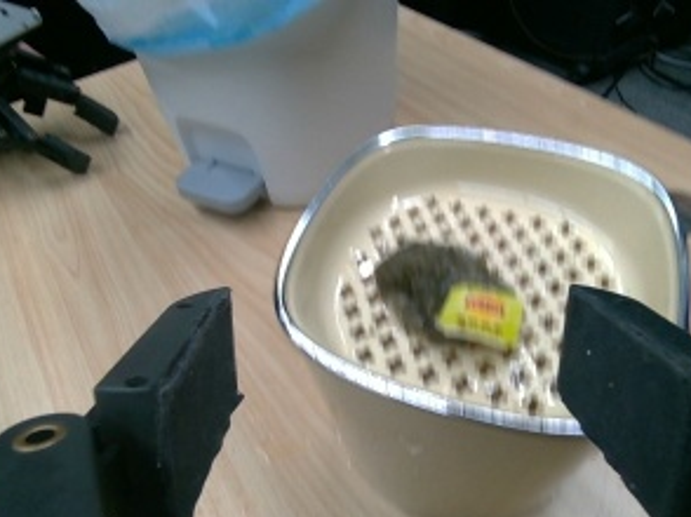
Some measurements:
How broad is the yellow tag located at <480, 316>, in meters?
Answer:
~0.029 m
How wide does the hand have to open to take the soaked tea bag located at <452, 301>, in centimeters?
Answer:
~5.9 cm
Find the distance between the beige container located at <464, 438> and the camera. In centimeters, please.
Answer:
~16.3 cm
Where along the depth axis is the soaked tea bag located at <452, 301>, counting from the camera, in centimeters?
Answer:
~19.9 cm
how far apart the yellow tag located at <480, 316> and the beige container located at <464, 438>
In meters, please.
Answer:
~0.048 m
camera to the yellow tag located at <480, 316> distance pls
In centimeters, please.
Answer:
~19.1 cm
